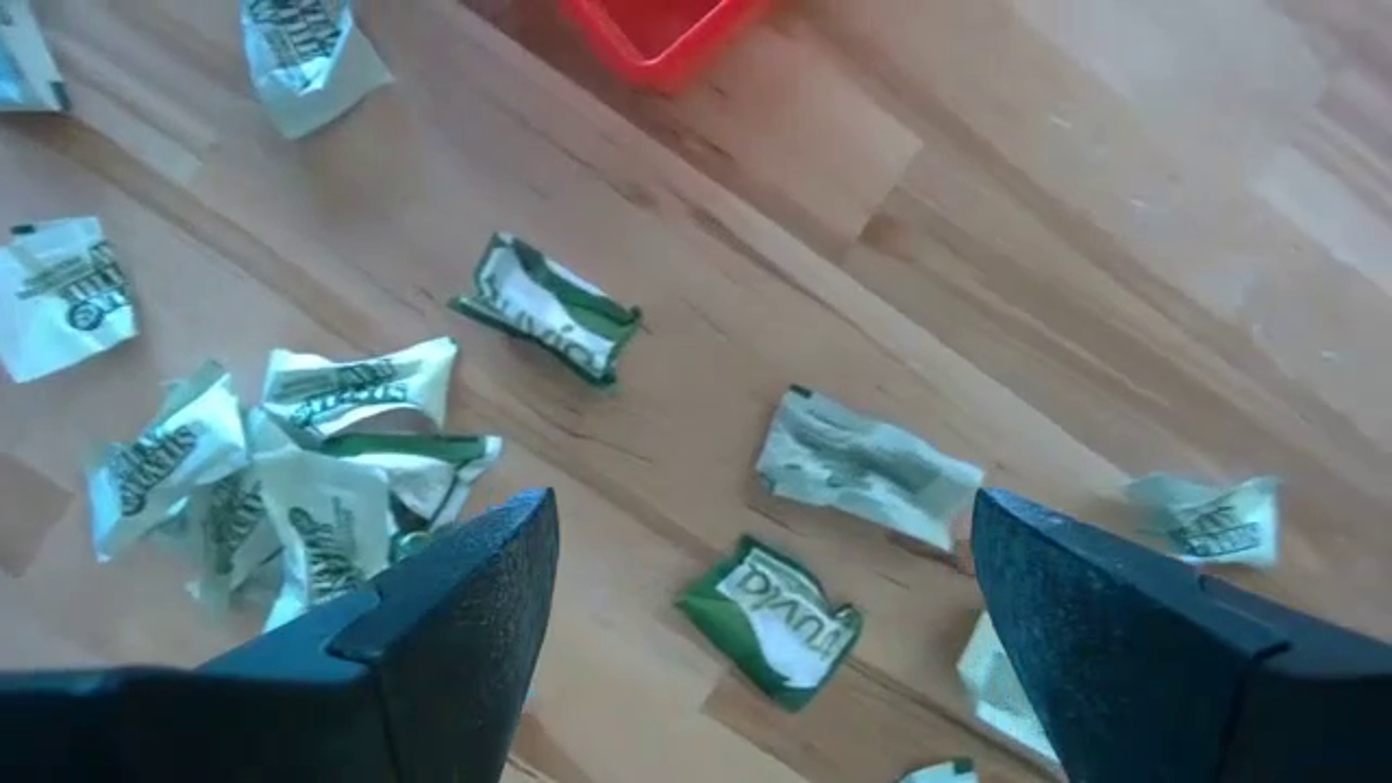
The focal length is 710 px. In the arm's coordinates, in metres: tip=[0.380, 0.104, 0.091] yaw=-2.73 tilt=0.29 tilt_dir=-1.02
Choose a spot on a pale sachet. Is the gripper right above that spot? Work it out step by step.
Pale sachet: at (849, 464)
Going straight down, the gripper lands at: (756, 433)
Error right in the image ≈ 0.027 m
Error up in the image ≈ -0.008 m
Image right, in the arm's axes = (cos(yaw), sin(yaw)) = (cos(-2.73), sin(-2.73)) = (-0.916, -0.400)
Image up, in the arm's axes = (-sin(yaw), cos(yaw)) = (0.400, -0.916)
Move = error right × image right + error up × image up = 0.027 × (-0.916, -0.400) + (-0.008) × (0.400, -0.916) = (-0.028, -0.003) m
Goal = tip + move = (0.380, 0.104) + (-0.028, -0.003) = (0.352, 0.101) m
Length of the move = √((-0.028)² + (-0.003)²) = 0.028 m
Lined up (within 0.02 m)? 0.028 ≥ 0.02, so no
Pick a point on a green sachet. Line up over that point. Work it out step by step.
Green sachet: at (755, 605)
Going straight down, the gripper lands at: (756, 433)
Error right in the image ≈ 0.000 m
Error up in the image ≈ -0.050 m
Image right, in the arm's axes = (cos(yaw), sin(yaw)) = (cos(-2.73), sin(-2.73)) = (-0.916, -0.400)
Image up, in the arm's axes = (-sin(yaw), cos(yaw)) = (0.400, -0.916)
Move = error right × image right + error up × image up = 0.000 × (-0.916, -0.400) + (-0.050) × (0.400, -0.916) = (-0.020, 0.046) m
Goal = tip + move = (0.380, 0.104) + (-0.020, 0.046) = (0.360, 0.150) m
Length of the move = √((-0.020)² + 0.046²) = 0.050 m
Lined up before moving (within 0.02 m)? 0.050 ≥ 0.02, so no
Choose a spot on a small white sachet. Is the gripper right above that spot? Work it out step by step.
Small white sachet: at (327, 394)
Going straight down, the gripper lands at: (756, 433)
Error right in the image ≈ -0.119 m
Error up in the image ≈ 0.012 m
Image right, in the arm's axes = (cos(yaw), sin(yaw)) = (cos(-2.73), sin(-2.73)) = (-0.916, -0.400)
Image up, in the arm's axes = (-sin(yaw), cos(yaw)) = (0.400, -0.916)
Move = error right × image right + error up × image up = -0.119 × (-0.916, -0.400) + 0.012 × (0.400, -0.916) = (0.114, 0.037) m
Goal = tip + move = (0.380, 0.104) + (0.114, 0.037) = (0.494, 0.141) m
Length of the move = √(0.114² + 0.037²) = 0.120 m
Lined up (within 0.02 m)? 0.120 ≥ 0.02, so no
